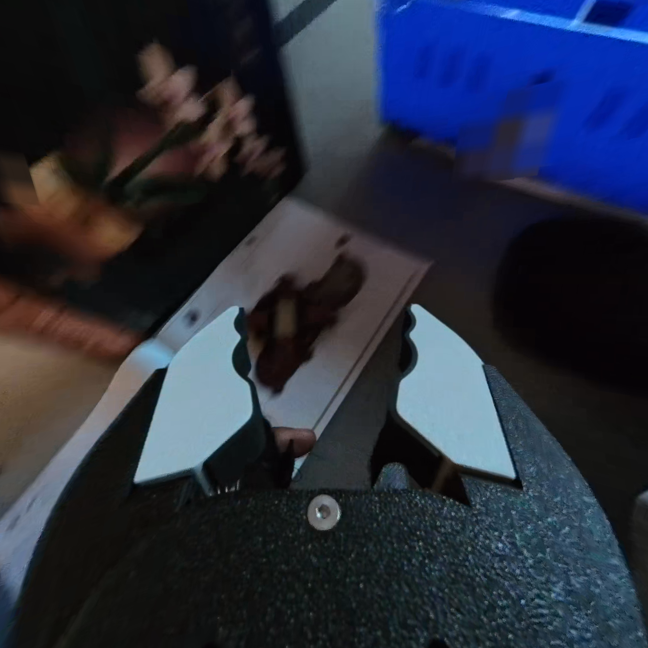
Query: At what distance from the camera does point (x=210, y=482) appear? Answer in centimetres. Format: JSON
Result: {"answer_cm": 6.4}
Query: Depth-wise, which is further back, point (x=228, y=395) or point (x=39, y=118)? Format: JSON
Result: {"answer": "point (x=39, y=118)"}
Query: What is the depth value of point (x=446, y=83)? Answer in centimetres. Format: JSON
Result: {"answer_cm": 22.9}
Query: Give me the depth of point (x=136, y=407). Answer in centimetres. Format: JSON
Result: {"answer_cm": 7.6}
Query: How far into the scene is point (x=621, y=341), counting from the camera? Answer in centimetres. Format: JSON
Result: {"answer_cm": 19.0}
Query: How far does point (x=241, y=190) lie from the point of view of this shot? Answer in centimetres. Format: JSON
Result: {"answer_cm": 24.2}
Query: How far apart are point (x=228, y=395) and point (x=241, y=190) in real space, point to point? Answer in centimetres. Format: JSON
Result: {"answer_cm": 22.0}
